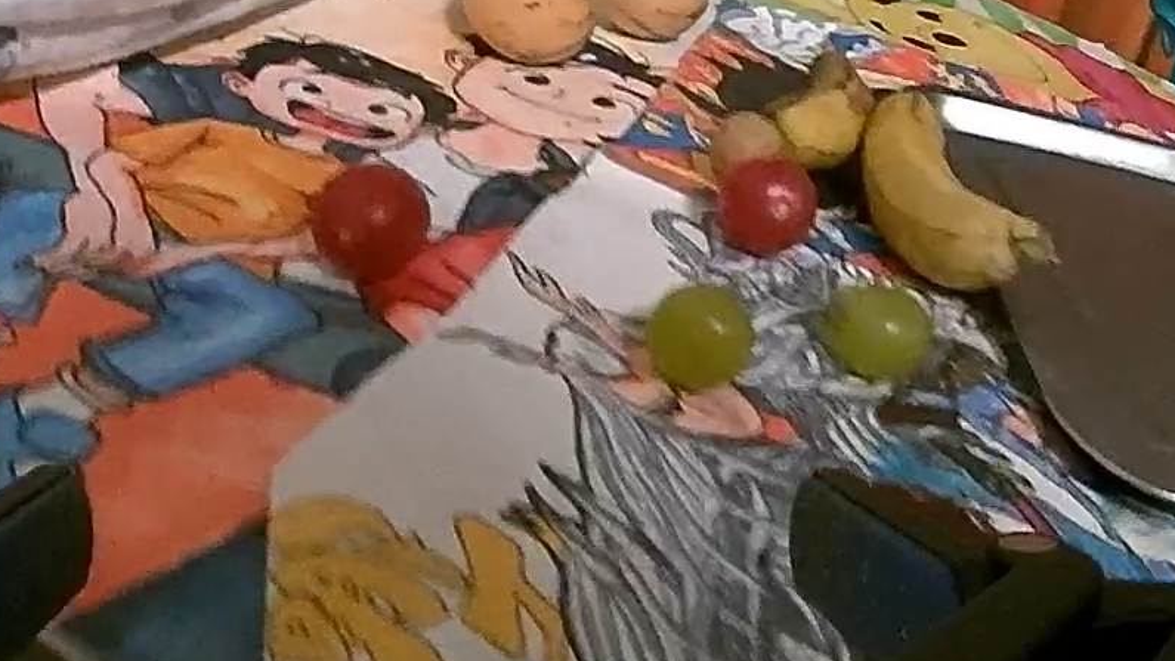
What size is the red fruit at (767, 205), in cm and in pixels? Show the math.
True size ≈ 2.8 cm
Endpoints: (767, 158), (767, 255)
Size in pixels = 255 - 158 = 97 px
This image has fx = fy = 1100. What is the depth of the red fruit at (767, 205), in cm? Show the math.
Distance = focal length * true size / size in pixels = 1100 * 2.8 / 97 = 31.8 cm
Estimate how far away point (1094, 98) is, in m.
0.58
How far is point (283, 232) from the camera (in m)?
0.28
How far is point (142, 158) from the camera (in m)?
0.29
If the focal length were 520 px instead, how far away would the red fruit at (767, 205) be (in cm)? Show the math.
Distance = focal length * true size / size in pixels = 520 * 2.8 / 97 = 15.0 cm
